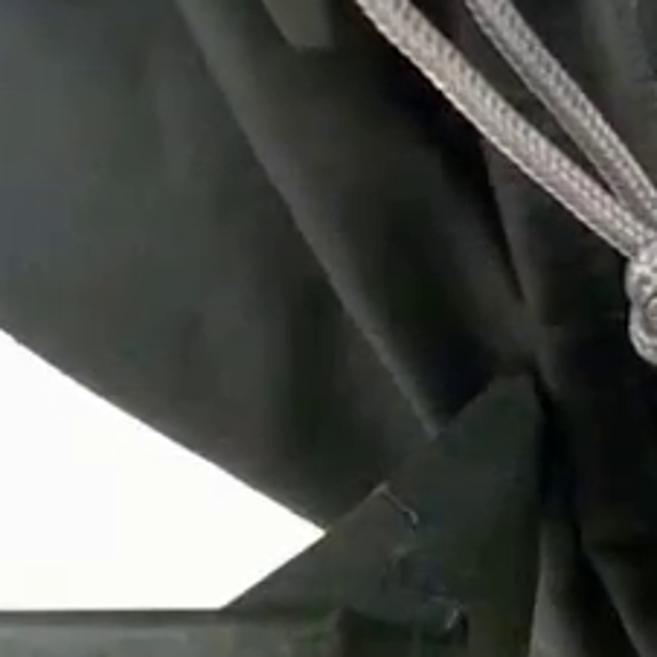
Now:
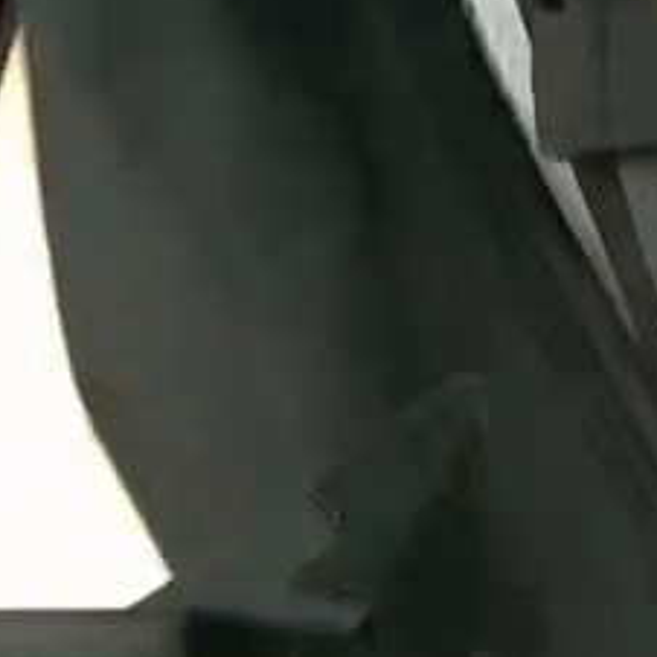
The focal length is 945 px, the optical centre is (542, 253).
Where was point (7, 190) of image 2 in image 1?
out of view
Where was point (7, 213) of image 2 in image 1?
out of view
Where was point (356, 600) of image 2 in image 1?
on the gripper
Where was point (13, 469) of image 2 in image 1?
out of view
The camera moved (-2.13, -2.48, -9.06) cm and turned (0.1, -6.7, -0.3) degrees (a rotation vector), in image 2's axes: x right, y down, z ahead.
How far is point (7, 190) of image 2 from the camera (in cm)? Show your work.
Match in image 1: out of view, so can't triangulate
Depth ≈ 25.0 cm
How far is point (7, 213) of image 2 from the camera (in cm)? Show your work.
Match in image 1: out of view, so can't triangulate
Depth ≈ 24.9 cm
